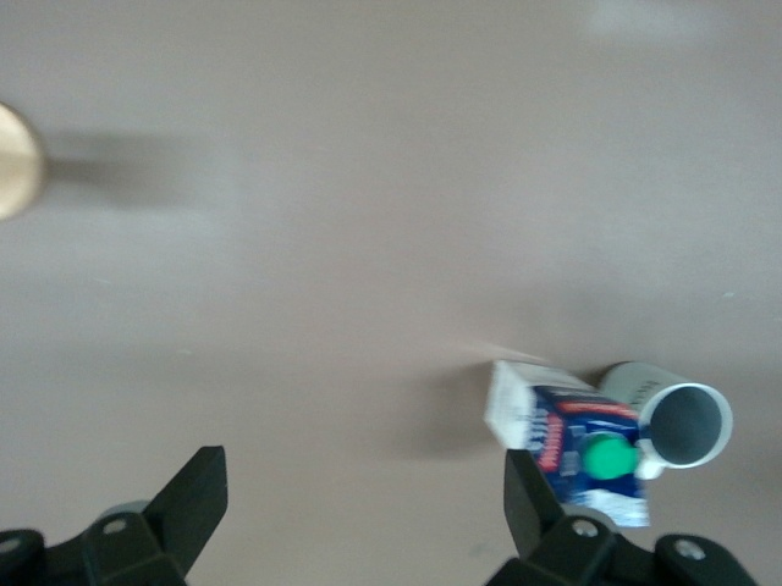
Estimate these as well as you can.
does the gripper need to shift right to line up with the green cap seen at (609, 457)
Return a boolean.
true
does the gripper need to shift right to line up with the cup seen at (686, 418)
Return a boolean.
true
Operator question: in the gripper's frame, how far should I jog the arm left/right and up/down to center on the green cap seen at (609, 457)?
16 centimeters to the right, 7 centimeters down
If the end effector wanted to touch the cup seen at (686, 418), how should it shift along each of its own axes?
31 centimeters to the right, 9 centimeters down, 31 centimeters forward
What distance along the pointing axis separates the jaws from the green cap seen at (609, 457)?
16 centimeters
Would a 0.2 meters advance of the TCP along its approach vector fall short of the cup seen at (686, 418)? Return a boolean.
true
